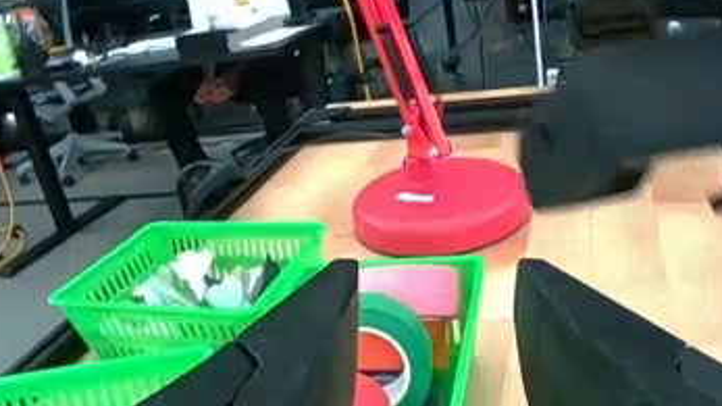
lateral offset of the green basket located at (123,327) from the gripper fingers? 16.6 cm to the left, more or less.
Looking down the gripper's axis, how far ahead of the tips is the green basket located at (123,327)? The green basket located at (123,327) is 26.3 cm ahead.
